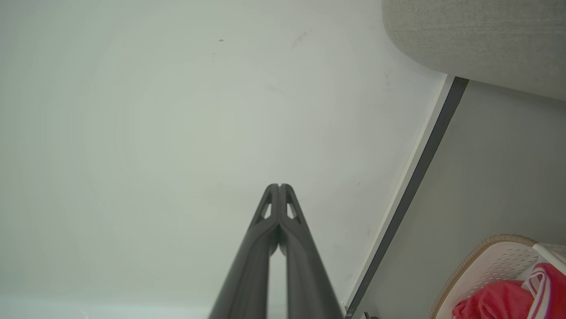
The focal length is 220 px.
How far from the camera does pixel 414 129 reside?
575mm

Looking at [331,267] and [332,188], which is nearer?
[332,188]

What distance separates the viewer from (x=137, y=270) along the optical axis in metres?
0.779

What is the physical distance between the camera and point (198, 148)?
561 mm

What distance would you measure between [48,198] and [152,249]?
329mm

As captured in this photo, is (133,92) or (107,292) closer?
(133,92)

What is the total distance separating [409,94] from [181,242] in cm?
81.1

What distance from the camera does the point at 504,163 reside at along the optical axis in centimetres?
42.1

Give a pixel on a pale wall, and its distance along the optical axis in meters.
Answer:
(154, 110), 0.507 meters

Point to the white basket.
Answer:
(490, 261)

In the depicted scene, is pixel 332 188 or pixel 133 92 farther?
pixel 332 188

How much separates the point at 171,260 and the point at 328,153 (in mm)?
661

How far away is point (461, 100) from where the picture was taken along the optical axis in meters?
0.530

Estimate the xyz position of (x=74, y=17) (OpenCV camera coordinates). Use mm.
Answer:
(-411, -319, 399)

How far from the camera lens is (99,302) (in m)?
0.860

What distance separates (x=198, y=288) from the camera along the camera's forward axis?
0.856m

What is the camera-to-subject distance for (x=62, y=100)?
1.560 feet

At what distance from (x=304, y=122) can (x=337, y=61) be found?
15.3 cm

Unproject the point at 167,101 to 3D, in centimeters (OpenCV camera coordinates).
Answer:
(-26.4, -17.5, 49.8)
